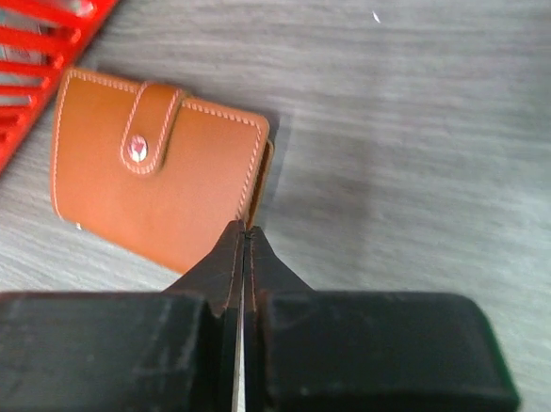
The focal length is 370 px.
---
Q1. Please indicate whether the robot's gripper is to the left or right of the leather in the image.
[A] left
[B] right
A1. B

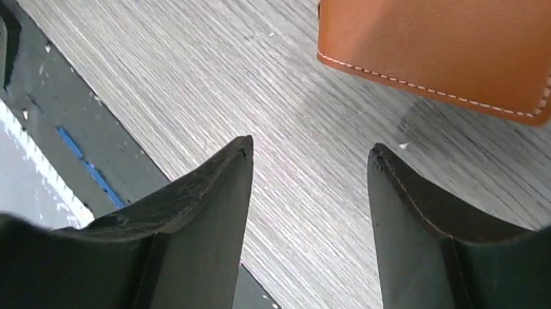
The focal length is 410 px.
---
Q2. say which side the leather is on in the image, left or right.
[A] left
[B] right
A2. B

